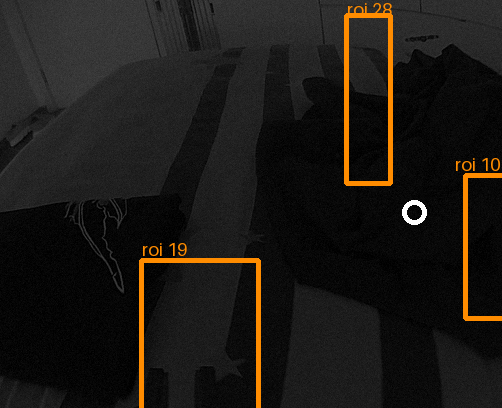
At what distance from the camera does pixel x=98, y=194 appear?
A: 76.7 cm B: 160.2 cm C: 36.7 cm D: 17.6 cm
C
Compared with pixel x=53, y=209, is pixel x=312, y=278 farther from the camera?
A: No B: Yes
A
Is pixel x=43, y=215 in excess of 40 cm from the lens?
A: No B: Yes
A
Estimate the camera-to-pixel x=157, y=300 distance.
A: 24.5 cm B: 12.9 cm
A
